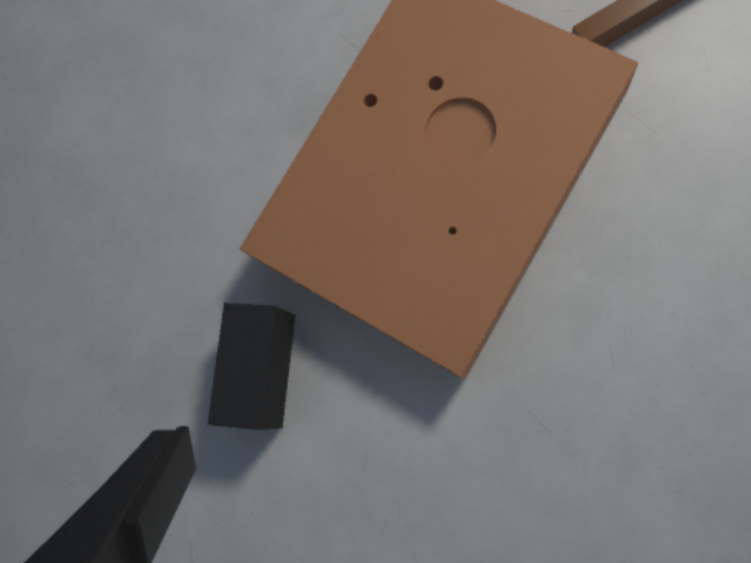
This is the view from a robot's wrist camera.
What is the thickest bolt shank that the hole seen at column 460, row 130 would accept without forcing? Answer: 40 mm.
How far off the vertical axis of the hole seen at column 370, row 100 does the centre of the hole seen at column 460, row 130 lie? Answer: 56 mm.
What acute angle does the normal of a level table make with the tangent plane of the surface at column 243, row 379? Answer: 90°.
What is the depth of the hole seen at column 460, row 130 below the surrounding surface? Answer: 4 mm.
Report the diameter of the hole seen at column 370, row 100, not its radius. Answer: 8 mm.
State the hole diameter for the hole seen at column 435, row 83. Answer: 9 mm.
